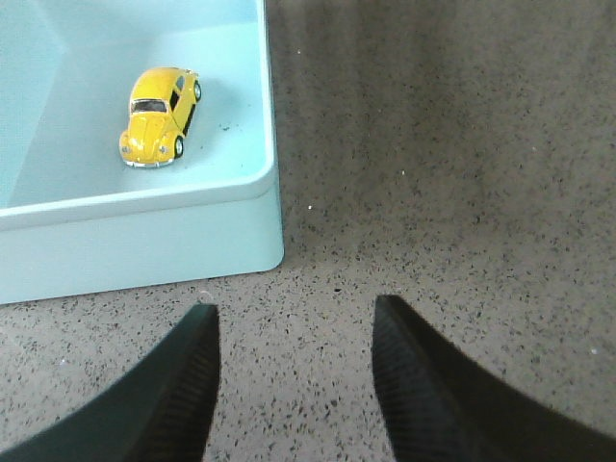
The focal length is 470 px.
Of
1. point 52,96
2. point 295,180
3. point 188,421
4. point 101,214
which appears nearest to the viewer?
point 188,421

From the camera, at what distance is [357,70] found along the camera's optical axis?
44.2cm

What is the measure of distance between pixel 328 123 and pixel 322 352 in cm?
19.9

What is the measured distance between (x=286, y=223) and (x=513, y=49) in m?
0.272

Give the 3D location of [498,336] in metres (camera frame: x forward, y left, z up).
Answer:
(0.278, -0.111, -0.074)

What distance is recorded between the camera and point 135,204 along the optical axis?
0.239m

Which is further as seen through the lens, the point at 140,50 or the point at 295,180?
the point at 140,50

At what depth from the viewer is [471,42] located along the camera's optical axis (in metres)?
0.447

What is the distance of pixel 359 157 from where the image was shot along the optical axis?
0.375m

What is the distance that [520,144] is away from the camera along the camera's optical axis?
1.197 ft

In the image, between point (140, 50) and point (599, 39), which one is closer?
point (599, 39)

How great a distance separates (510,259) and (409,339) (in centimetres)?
24.0

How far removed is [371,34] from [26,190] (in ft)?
1.127

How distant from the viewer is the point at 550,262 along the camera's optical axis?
30.3 cm

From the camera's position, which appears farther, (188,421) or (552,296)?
(552,296)

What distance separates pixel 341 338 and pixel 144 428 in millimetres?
228

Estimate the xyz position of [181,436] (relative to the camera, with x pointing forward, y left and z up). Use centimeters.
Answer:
(8.2, 2.2, -3.9)

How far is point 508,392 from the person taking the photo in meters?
0.075

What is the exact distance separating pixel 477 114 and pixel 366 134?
0.305 ft

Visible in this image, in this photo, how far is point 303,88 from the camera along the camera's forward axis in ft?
1.428

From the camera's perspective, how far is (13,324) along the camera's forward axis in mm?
316

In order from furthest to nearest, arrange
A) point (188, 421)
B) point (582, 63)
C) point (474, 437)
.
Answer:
point (582, 63) → point (188, 421) → point (474, 437)

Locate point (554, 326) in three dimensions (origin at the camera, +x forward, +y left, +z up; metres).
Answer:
(0.278, -0.144, -0.068)
